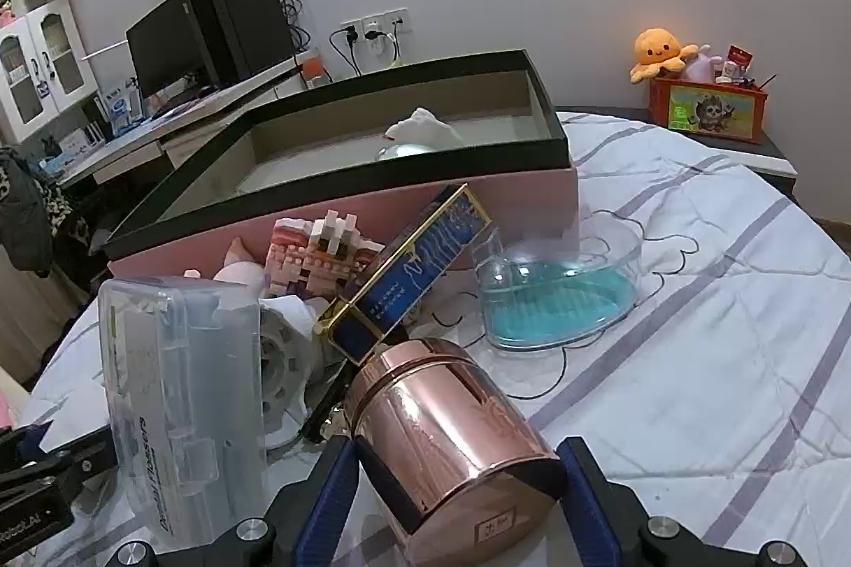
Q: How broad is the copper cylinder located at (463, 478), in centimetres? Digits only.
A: 4.0
